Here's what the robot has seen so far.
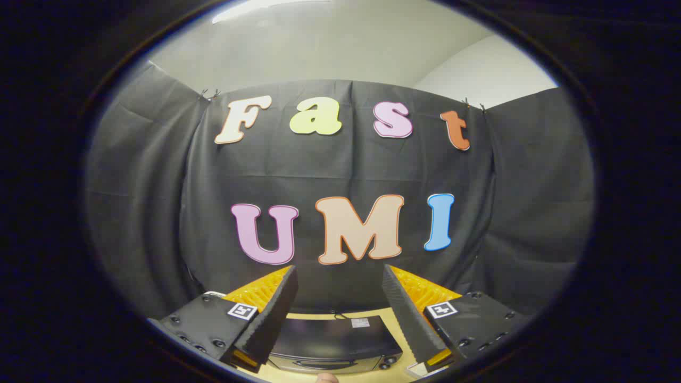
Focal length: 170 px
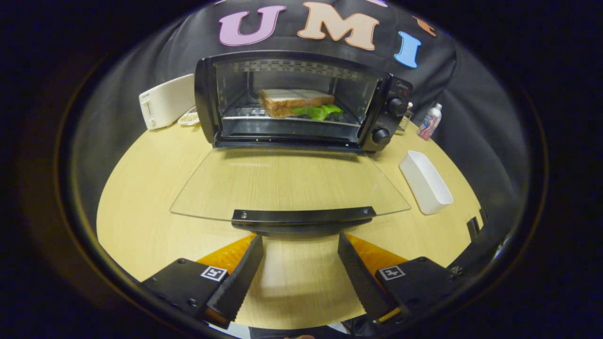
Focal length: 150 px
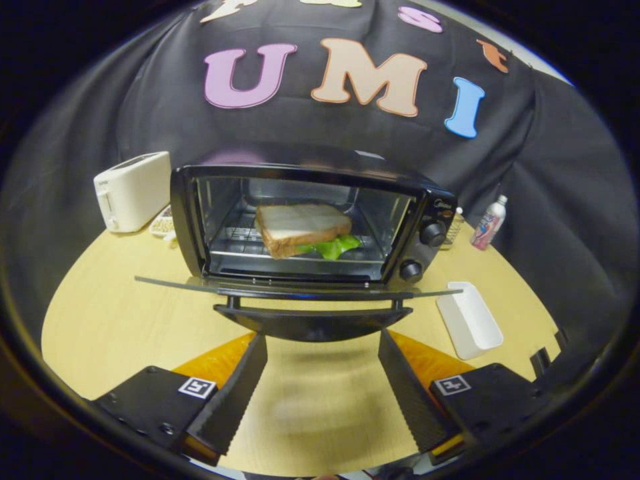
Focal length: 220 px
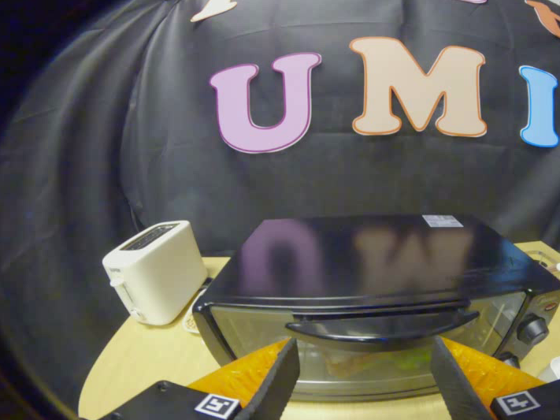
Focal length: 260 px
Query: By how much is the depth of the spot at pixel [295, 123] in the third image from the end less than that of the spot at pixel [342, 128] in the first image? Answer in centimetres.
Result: 42.1 cm
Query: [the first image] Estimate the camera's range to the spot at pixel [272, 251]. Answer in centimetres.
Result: 63.2 cm
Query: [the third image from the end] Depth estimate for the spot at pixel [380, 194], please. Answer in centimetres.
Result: 23.0 cm
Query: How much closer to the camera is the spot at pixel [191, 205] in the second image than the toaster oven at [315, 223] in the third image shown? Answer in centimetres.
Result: 10.6 cm
